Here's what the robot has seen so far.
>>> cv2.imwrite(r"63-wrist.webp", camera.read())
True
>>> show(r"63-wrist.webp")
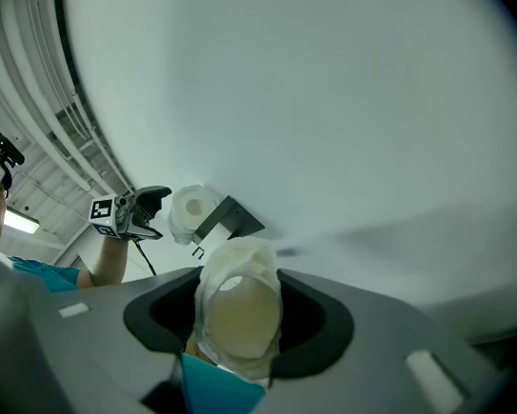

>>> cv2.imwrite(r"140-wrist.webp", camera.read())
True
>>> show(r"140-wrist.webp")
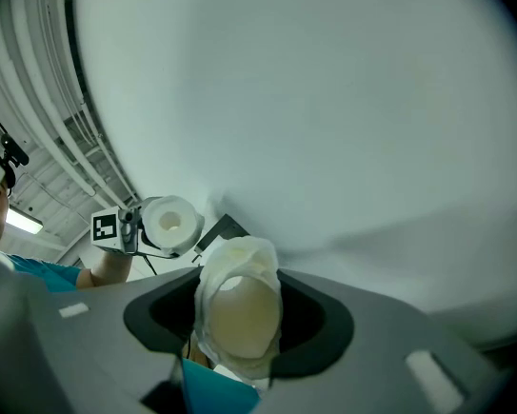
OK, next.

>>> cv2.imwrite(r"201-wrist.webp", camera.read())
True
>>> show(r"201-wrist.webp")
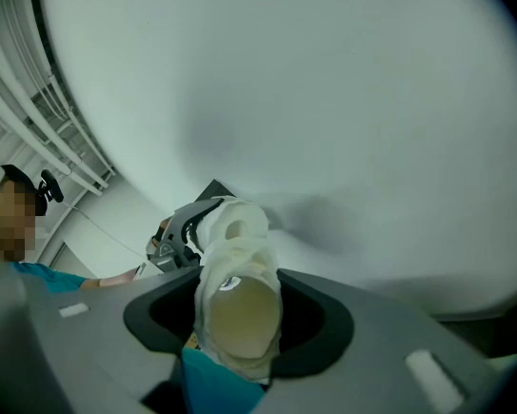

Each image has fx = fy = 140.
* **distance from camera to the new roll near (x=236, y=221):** 207 millimeters.
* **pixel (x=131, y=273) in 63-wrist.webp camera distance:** 1656 millimeters.
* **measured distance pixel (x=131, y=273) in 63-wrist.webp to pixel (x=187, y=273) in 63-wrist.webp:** 2663 millimeters.
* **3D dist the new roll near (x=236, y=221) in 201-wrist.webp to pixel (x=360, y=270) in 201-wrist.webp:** 291 millimeters.
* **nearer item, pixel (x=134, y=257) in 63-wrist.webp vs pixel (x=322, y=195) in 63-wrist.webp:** Pixel (x=322, y=195) in 63-wrist.webp.
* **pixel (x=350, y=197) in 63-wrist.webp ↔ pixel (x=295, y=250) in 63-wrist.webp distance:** 165 millimeters.
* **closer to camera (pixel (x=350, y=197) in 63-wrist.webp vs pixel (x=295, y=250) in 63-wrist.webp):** Pixel (x=350, y=197) in 63-wrist.webp.
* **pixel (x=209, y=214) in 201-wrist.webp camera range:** 207 millimeters.
